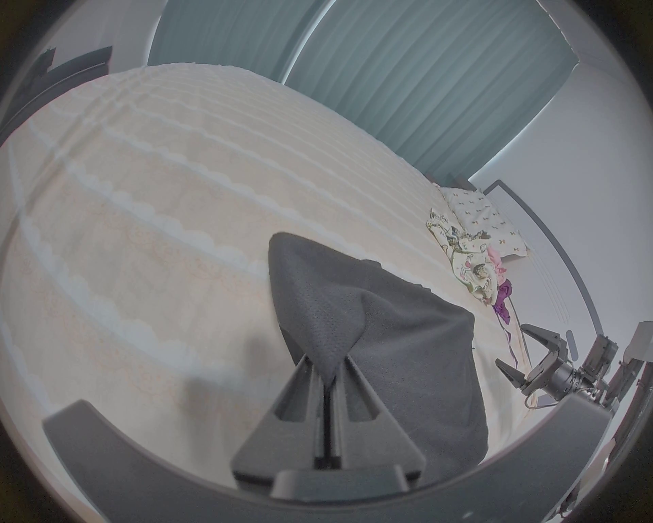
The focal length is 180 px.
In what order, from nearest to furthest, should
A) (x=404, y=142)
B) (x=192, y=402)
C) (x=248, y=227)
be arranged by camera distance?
(x=192, y=402) → (x=248, y=227) → (x=404, y=142)

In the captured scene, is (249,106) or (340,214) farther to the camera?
(249,106)

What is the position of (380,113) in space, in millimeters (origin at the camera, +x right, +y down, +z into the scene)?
(419, -1131, 1070)

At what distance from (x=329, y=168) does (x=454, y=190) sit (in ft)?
4.134

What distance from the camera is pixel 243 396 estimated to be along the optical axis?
3.14 inches

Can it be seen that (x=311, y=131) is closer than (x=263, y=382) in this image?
No

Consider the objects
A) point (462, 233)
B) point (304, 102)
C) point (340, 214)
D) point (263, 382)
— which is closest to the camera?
point (263, 382)

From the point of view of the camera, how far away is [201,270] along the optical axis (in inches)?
4.18

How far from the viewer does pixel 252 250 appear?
0.136 meters

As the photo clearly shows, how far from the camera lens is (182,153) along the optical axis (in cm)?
14.5

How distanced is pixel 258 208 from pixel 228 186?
0.137 ft

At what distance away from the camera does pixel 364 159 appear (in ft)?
1.552

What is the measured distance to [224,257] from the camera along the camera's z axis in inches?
4.75

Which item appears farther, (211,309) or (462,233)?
(462,233)

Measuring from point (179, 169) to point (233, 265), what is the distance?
12.5cm

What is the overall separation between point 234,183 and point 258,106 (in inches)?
14.05

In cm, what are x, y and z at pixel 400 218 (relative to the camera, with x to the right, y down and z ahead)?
(15.4, -9.0, 34.4)

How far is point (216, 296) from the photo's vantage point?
104 millimetres

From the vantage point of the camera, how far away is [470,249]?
40.9cm

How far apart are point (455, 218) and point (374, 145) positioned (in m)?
0.649

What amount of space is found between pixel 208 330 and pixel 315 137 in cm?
44.1

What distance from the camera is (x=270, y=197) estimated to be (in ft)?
0.586

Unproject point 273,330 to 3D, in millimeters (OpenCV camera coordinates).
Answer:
(-35, 46, 112)
